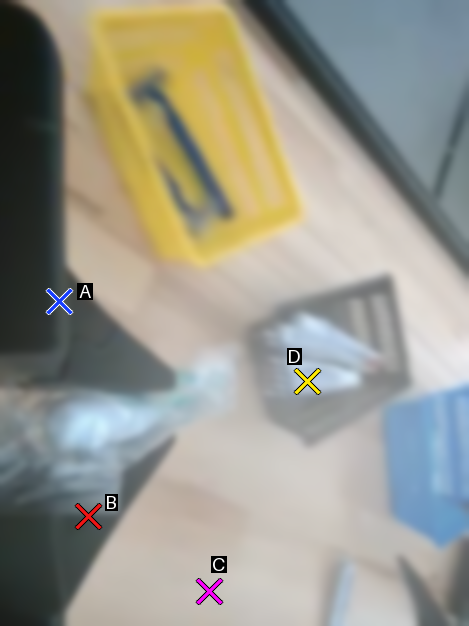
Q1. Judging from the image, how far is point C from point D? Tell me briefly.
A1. About 0.190 meters, straight-line.

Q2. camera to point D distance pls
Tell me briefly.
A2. It's 0.400 meters away.

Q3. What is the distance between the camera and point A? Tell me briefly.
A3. Maybe 0.037 meters.

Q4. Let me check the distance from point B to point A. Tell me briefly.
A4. Straight line: 0.039 meters.

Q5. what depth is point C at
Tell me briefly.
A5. The depth is 0.332 meters.

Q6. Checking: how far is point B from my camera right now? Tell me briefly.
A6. Depth: 0.062 meters.

